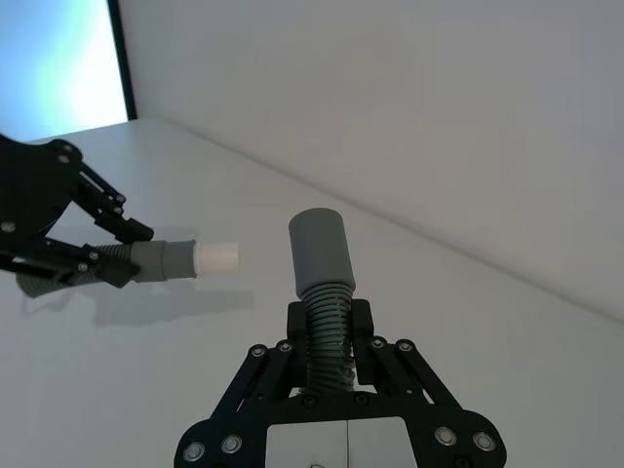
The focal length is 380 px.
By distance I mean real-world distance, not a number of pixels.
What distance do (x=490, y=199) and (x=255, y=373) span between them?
0.417 m

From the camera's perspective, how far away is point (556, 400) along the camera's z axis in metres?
0.330

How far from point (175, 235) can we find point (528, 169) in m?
0.414

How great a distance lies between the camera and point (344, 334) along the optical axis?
155 millimetres

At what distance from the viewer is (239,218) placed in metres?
0.480

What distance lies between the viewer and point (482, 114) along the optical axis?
0.421 meters

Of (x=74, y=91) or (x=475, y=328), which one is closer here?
(x=475, y=328)

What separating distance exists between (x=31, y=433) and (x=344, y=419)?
254 mm

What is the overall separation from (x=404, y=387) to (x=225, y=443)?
0.058 meters

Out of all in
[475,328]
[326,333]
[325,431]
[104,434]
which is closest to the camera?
[325,431]

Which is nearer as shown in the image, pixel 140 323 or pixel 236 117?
pixel 140 323

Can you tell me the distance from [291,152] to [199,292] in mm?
310

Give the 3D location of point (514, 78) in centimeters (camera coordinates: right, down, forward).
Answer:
(20.5, -15.9, 38.7)

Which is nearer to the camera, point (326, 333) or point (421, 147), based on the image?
point (326, 333)

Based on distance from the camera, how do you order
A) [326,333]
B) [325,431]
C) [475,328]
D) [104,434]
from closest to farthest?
[325,431]
[326,333]
[104,434]
[475,328]

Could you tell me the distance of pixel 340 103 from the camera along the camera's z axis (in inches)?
20.06

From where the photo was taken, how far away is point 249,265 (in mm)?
405

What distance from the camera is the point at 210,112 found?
667 millimetres

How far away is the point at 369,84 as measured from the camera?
47.4cm

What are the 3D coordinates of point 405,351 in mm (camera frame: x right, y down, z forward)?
(34, 44, 142)

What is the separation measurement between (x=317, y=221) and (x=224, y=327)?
0.199m

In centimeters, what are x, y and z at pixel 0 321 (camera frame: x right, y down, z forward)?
(-25.8, 7.2, 31.2)

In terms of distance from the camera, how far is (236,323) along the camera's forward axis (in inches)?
13.36
